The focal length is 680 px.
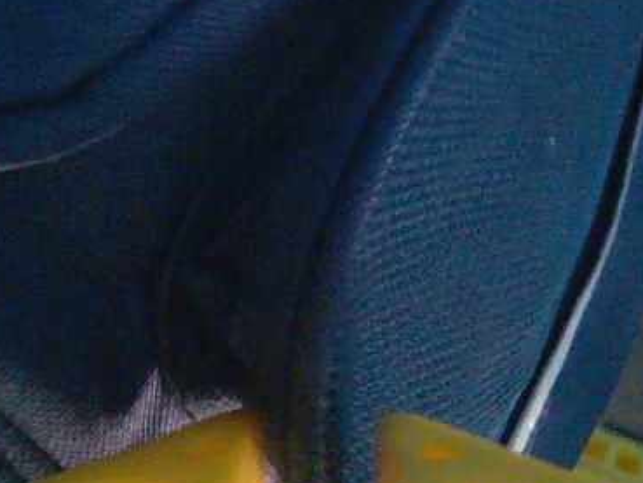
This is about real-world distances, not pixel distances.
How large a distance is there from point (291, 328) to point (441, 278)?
33 mm

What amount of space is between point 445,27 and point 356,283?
0.04 meters

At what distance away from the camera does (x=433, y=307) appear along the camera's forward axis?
0.11 metres

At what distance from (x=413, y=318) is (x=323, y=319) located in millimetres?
22

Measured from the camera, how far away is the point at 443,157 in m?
0.10

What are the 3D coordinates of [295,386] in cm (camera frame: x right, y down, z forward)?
(-0.3, 1.7, 8.4)

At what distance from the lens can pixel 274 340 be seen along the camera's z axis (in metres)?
0.09

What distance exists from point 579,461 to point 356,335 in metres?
0.16

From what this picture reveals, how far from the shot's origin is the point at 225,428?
8.4 cm

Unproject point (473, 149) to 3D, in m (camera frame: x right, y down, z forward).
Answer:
(0.024, -0.015, 0.109)

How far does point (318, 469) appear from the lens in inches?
3.33

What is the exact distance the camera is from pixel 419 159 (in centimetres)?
9.6

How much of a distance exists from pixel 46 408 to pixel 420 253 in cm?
5.5

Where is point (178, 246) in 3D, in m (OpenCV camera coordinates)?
(-0.021, 0.001, 0.098)

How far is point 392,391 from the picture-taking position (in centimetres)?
10.0

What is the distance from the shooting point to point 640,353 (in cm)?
72.5

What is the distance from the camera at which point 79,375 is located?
0.09m
